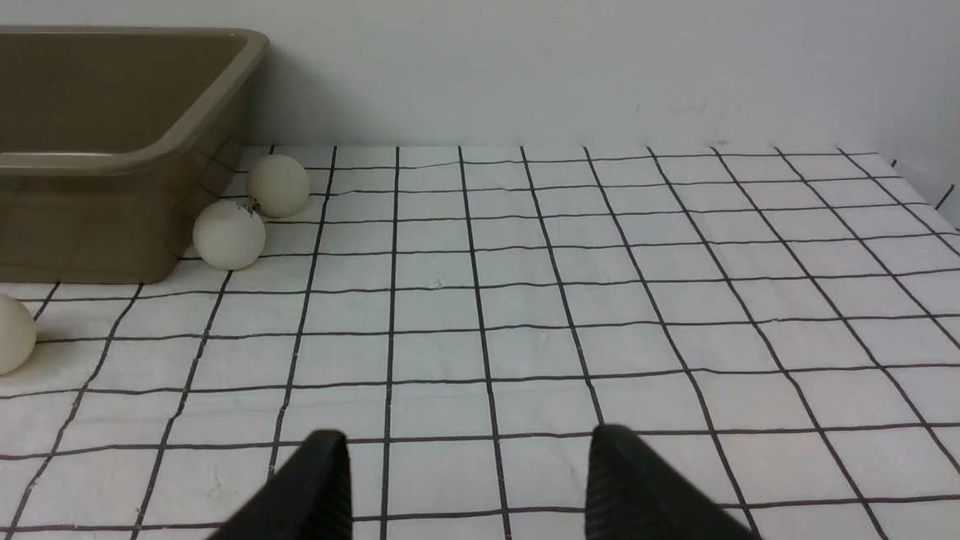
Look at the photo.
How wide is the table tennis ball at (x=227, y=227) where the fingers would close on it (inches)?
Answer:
roughly 1.5 in
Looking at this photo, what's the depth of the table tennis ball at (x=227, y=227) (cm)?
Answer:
Depth: 42.0 cm.
